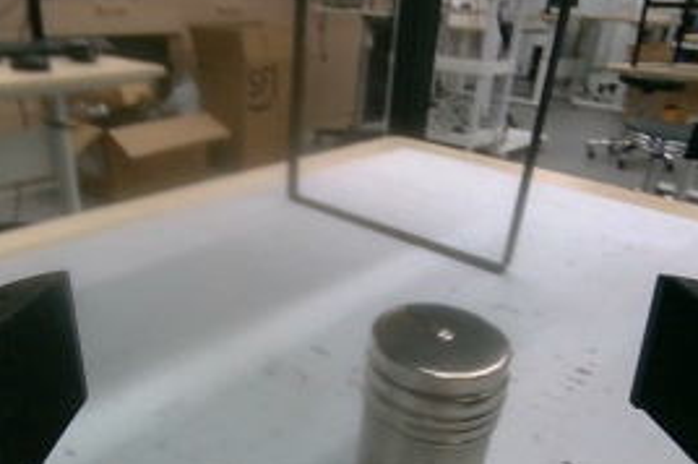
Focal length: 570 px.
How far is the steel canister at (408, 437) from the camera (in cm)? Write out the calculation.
Physical size ~ 3.5 cm
Opposite edges: (363, 431), (484, 447)
Size in pixels = sqrt((484 - 363)**2 + (447 - 431)**2) = 122 px
Depth = focal length * physical size / size in pixels = 570 * 3.5 / 122 = 16.4 cm
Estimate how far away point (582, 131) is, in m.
3.857
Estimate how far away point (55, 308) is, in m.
0.085
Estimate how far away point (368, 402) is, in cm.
16.7
